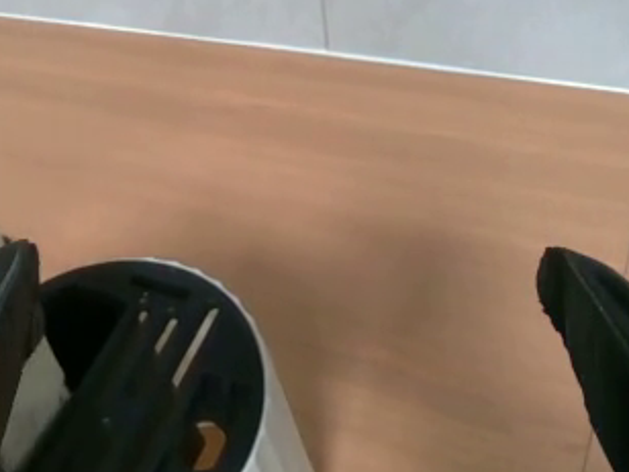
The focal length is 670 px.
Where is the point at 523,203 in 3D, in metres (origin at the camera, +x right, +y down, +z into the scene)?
(0.177, -0.027, 0.597)

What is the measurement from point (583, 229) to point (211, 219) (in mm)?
325

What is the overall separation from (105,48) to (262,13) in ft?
0.718

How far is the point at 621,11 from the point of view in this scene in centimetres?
58.6

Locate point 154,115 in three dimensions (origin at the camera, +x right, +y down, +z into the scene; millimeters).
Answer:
(-178, -132, 731)

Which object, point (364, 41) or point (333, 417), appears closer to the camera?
point (333, 417)

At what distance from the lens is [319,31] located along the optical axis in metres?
0.707

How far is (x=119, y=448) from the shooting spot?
0.867 feet

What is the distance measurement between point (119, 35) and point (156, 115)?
5.86 inches

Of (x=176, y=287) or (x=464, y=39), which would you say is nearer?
(x=176, y=287)

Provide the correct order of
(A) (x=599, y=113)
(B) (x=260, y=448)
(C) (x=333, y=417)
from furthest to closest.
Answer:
(A) (x=599, y=113)
(C) (x=333, y=417)
(B) (x=260, y=448)

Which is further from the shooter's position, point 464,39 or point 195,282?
point 464,39

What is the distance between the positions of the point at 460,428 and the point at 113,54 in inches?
23.30

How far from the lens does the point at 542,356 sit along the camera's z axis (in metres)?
0.503

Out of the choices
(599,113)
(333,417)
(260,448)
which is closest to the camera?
(260,448)

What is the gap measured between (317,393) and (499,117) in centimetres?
32.2

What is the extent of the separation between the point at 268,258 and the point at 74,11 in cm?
44.6

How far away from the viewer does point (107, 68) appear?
2.577 ft

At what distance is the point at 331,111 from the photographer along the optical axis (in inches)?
27.01

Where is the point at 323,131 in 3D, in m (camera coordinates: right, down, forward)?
(0.007, -0.102, 0.674)

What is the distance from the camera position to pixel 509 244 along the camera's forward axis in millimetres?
573

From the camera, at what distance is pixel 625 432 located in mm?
109

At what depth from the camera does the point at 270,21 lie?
2.362 ft
